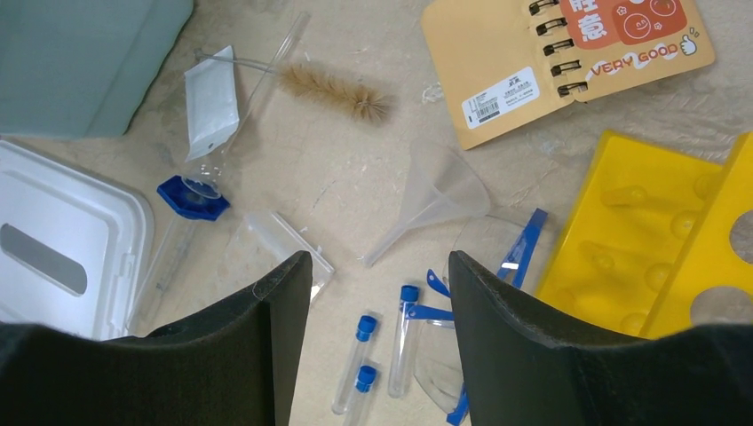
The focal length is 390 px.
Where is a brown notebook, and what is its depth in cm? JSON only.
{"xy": [529, 57], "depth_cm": 22.6}
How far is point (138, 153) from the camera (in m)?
0.388
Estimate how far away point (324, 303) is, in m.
0.312
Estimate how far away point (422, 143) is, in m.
0.277
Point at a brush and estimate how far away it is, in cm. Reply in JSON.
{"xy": [306, 82], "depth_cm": 31.0}
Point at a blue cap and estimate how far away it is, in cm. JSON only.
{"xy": [367, 323], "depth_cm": 28.6}
